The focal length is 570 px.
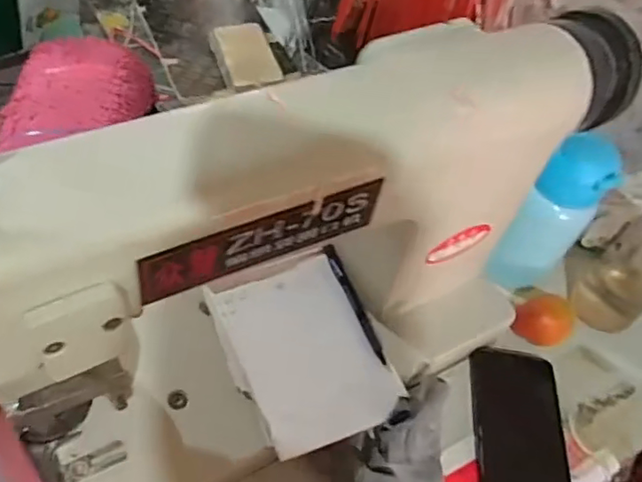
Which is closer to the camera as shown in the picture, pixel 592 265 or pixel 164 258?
pixel 164 258

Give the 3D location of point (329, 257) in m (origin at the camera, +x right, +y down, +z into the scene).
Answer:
(0.006, 0.017, 0.567)

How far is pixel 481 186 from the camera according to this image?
50.7 centimetres

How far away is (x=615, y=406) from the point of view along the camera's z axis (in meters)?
0.587

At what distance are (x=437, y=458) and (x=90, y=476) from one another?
0.296 m

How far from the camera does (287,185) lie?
1.069 feet

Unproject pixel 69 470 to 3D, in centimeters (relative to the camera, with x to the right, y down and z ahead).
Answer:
(-19.1, 17.4, 40.7)

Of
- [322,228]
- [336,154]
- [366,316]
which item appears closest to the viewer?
[336,154]

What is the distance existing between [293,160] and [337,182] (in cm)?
3.7

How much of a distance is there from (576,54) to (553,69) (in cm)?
1.7

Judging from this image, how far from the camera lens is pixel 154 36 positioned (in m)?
1.363

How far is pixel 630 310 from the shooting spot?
25.26 inches

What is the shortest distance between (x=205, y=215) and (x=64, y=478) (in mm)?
251

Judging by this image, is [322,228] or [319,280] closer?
[322,228]

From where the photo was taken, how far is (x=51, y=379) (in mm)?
320

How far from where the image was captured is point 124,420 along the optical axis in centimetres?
44.5

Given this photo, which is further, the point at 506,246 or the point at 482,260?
the point at 506,246

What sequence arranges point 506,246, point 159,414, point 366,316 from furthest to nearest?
point 506,246, point 366,316, point 159,414

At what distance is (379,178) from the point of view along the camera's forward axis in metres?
0.366

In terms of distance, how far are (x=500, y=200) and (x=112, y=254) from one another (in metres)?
0.347

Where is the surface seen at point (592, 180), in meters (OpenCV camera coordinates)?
(0.245, -0.054, 0.565)

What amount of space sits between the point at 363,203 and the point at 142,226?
0.492ft

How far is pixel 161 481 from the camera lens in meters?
0.426
